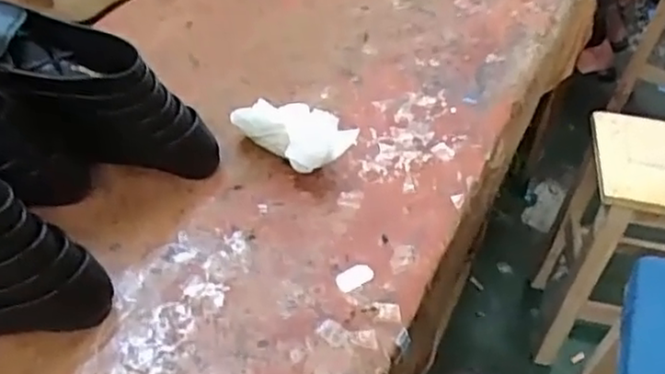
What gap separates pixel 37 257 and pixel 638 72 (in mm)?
1650

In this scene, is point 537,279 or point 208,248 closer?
point 208,248

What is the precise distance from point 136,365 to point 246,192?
0.789 ft

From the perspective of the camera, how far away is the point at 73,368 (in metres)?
0.607

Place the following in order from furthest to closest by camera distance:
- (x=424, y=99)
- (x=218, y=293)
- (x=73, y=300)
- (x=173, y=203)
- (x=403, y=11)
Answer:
1. (x=403, y=11)
2. (x=424, y=99)
3. (x=173, y=203)
4. (x=218, y=293)
5. (x=73, y=300)

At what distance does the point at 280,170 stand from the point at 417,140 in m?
0.182

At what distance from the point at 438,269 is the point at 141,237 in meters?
0.321

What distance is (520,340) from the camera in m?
1.449

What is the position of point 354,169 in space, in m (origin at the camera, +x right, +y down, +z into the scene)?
(0.027, -0.021, 0.821)

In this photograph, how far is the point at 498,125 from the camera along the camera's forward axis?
908 mm

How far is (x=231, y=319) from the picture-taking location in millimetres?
653

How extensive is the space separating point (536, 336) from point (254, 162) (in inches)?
35.40

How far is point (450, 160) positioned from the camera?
82.8cm

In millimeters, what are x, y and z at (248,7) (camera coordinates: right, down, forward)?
(-130, -277, 1064)

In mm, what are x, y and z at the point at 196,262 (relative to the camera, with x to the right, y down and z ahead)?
(-141, 78, 702)

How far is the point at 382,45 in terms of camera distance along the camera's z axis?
3.291ft

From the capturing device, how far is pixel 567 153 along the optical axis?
1975mm

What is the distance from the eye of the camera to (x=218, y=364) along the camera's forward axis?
618 mm

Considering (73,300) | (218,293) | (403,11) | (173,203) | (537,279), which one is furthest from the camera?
(537,279)

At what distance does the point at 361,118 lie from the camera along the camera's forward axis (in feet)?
2.922

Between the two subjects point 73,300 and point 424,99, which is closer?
point 73,300

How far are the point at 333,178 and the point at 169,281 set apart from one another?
0.230 metres

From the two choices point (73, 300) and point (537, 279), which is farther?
point (537, 279)
